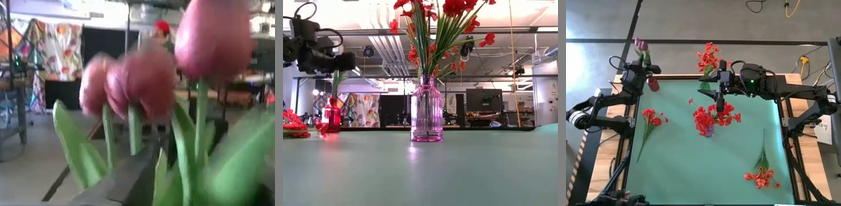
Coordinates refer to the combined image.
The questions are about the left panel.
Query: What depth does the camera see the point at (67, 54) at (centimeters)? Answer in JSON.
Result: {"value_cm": 476.9}
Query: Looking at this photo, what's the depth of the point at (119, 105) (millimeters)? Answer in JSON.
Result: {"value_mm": 115}
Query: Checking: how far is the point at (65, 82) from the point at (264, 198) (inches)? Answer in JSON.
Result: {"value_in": 195.2}
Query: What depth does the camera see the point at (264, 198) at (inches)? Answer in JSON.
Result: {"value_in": 2.4}
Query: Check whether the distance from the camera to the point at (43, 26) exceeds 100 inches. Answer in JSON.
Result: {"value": true}
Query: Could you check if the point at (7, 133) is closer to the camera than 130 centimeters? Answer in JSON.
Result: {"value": false}
